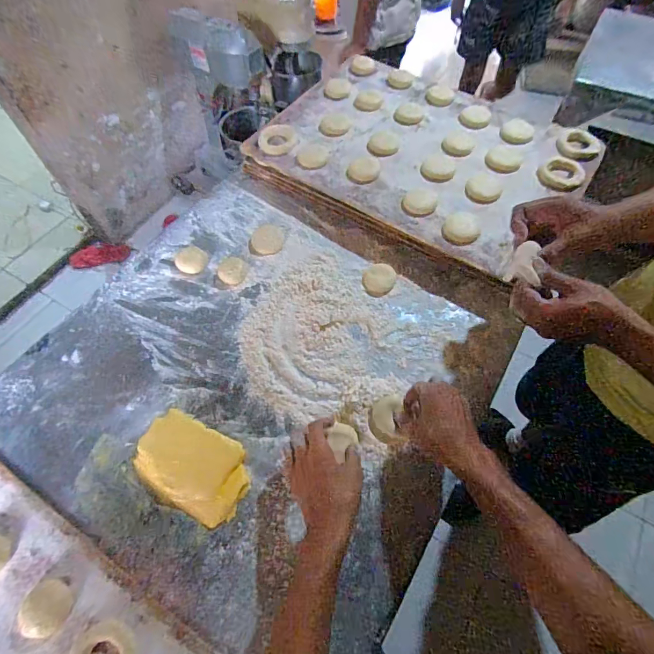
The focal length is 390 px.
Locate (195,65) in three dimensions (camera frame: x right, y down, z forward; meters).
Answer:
(-0.584, -1.156, 1.736)

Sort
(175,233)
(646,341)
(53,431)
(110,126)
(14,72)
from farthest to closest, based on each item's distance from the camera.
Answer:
(110,126), (14,72), (175,233), (53,431), (646,341)

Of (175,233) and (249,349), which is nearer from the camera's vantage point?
(249,349)

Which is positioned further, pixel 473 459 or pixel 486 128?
pixel 486 128

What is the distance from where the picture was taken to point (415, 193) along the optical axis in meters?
0.715

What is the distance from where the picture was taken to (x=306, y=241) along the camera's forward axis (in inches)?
28.32

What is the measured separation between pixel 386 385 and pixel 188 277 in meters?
0.390

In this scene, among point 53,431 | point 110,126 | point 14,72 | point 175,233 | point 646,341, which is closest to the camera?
point 646,341

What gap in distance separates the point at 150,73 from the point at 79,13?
362mm

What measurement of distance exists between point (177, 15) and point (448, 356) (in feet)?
6.104

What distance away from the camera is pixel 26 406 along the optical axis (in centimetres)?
56.2

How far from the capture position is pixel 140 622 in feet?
1.450

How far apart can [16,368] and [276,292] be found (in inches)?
16.33

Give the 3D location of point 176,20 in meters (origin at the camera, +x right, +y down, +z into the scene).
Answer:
(-0.626, -1.275, 1.629)

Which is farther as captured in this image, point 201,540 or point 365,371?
point 365,371

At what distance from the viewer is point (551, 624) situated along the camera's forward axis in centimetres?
37.1

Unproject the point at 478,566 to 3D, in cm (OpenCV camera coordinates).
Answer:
(16.7, 26.4, 43.2)

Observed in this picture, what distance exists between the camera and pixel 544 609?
380 mm

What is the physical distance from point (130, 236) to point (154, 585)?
5.904ft

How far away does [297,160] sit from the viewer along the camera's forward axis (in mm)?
765

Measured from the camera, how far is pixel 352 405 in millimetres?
549

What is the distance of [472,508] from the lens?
1.511 feet

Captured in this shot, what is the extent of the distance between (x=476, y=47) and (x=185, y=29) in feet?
4.369
